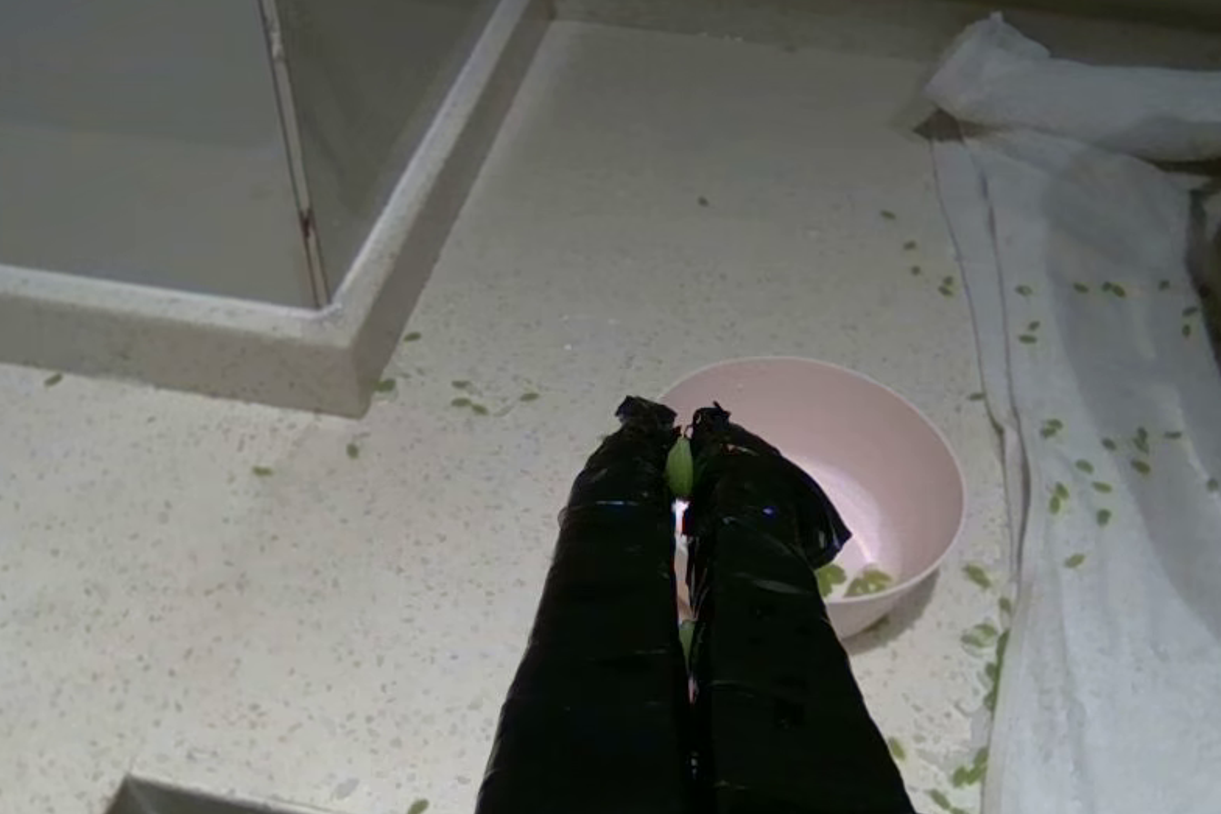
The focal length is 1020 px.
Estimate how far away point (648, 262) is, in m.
0.510
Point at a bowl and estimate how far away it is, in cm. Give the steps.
Pixel: (891, 456)
Edges: (757, 358), (929, 587)
Span in the image = √((929 - 757)² + (587 - 358)²) = 286 px
Actual span ≈ 10.8 cm
Distance = focal length × actual span / span in the image = 1020 × 10.8 / 286 = 38.5 cm
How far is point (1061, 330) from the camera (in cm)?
48.3
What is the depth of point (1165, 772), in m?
0.334
